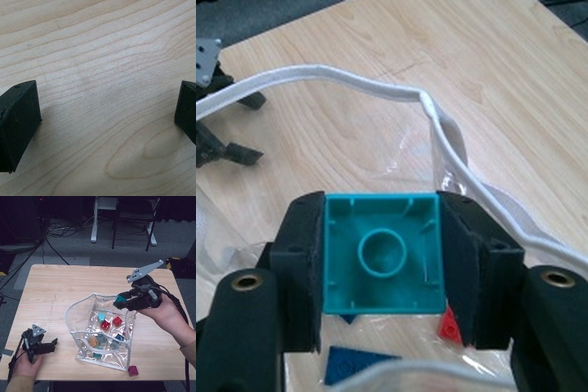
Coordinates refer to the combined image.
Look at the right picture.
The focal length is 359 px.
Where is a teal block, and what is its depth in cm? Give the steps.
Position in the image: (381, 254)
Opposite edges: (384, 195), (384, 313)
Span in the image = 313 - 195 = 118 px
Real span ≈ 3.1 cm
Distance from the camera = focal length × real span / span in the image = 359 × 3.1 / 118 = 9.4 cm
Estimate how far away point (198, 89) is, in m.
0.351
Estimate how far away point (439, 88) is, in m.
0.446
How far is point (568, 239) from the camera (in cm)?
35.8
